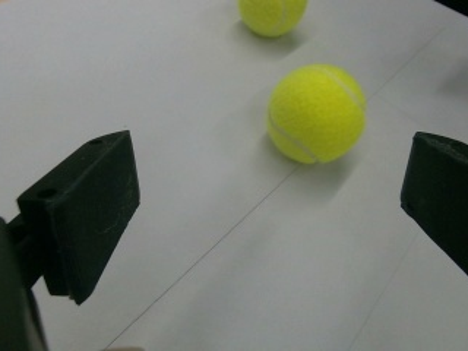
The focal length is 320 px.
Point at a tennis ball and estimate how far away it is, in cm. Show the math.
Pixel: (318, 104)
Opposite edges: (316, 65), (316, 161)
Apparent span = 161 - 65 = 96 px
True span ≈ 6.1 cm
Depth = focal length * true span / apparent span = 320 * 6.1 / 96 = 20.3 cm
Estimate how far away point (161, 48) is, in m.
0.282
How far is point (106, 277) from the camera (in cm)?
16.8
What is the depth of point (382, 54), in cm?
33.9
